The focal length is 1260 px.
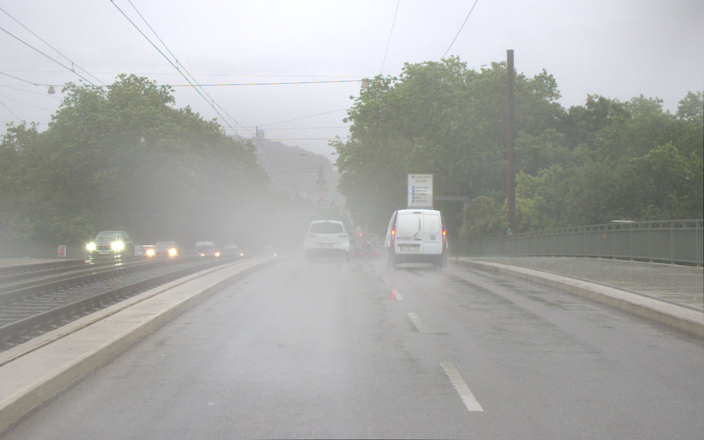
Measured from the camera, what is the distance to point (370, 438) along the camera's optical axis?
27.4ft

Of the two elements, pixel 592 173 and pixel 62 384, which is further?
pixel 592 173

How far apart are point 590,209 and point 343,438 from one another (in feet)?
225

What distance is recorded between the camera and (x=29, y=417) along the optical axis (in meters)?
8.79

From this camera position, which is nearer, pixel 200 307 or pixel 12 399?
pixel 12 399

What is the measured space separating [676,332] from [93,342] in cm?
792

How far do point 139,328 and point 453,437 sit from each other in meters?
6.47

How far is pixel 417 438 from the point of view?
831 cm

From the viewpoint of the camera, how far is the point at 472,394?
33.9 ft

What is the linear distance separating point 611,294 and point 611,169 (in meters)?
56.9

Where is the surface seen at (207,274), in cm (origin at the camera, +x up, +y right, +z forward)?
(-125, -301, 2665)

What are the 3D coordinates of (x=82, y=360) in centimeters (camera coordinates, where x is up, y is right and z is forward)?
(-126, -234, 1100)

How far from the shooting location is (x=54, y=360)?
35.7 feet

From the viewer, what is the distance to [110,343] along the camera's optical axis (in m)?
12.3

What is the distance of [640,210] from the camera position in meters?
77.4

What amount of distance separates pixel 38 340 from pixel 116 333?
39.8 inches

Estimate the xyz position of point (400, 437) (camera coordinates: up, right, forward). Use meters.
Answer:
(-1.47, 0.34, 8.37)

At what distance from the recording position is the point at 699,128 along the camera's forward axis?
261 feet

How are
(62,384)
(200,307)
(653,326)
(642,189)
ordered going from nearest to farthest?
(62,384)
(653,326)
(200,307)
(642,189)

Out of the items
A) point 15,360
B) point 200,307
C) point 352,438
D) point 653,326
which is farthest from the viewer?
point 200,307

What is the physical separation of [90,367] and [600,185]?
6765 centimetres

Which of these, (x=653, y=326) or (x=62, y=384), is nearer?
(x=62, y=384)

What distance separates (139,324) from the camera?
14.3 meters
